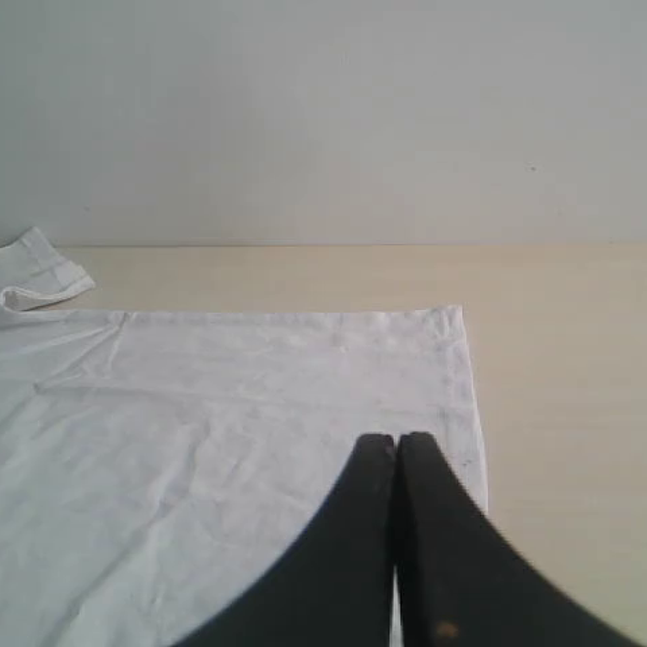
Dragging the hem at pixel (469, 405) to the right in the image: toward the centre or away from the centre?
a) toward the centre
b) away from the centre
b
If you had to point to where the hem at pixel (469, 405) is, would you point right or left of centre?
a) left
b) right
b
